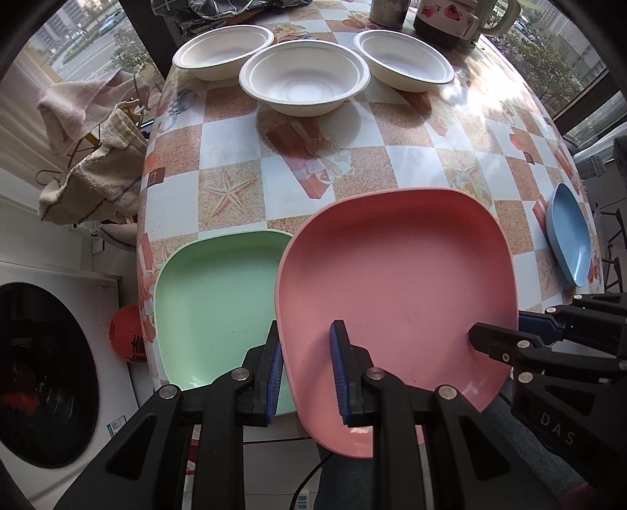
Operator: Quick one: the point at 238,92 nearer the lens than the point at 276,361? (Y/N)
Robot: N
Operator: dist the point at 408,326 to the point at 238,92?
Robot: 30.0 cm
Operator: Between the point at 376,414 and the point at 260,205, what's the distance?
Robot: 18.5 cm
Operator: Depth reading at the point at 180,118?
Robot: 21.6 cm
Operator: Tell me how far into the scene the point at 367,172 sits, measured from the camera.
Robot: 21.0 cm
